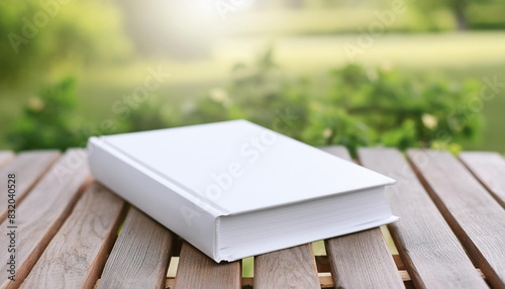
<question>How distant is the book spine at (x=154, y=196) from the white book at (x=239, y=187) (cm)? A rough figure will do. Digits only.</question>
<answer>7</answer>
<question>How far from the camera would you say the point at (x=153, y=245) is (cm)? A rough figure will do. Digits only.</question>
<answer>61</answer>
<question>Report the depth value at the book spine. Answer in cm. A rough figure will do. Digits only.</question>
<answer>65</answer>
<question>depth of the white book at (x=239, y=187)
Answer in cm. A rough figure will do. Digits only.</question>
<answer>61</answer>
